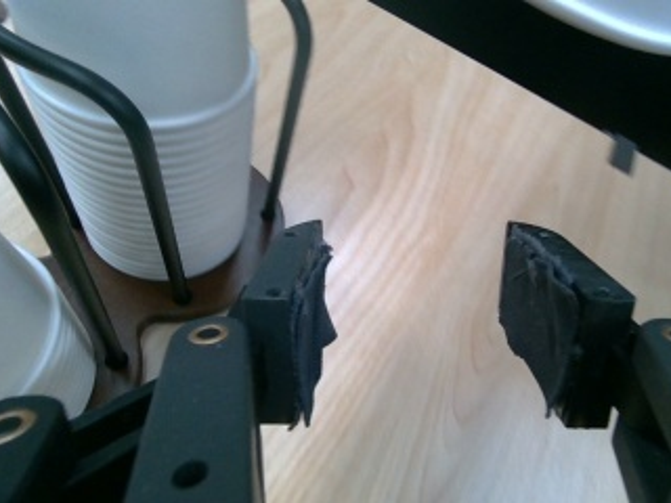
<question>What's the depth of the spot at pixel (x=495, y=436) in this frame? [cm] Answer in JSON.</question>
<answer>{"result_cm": 22.0}</answer>
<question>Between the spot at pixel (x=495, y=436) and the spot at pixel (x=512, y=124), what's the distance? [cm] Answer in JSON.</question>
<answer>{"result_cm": 25.4}</answer>
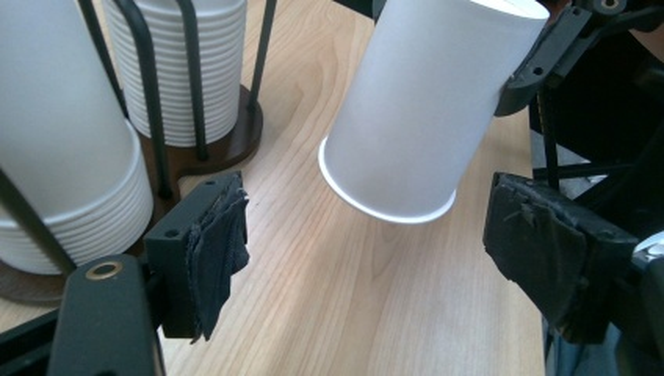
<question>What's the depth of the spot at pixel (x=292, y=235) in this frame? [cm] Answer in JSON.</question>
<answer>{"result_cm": 23.3}</answer>
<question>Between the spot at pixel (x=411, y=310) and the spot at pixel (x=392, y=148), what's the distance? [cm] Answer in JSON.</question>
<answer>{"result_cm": 13.4}</answer>
